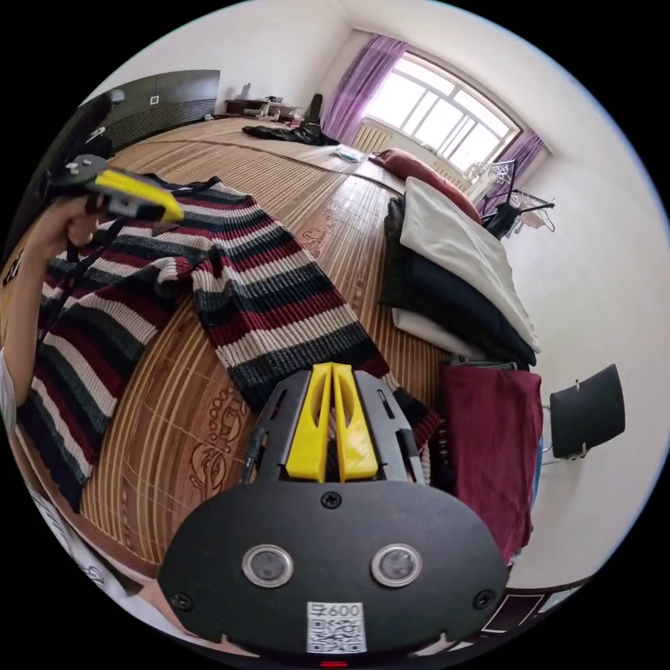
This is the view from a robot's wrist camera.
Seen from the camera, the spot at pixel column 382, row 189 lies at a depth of 60.2cm.
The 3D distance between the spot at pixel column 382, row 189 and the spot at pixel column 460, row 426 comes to 79.3cm.
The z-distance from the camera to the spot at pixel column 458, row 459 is 20.8cm.
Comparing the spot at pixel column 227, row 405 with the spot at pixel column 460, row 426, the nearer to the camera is the spot at pixel column 227, row 405.
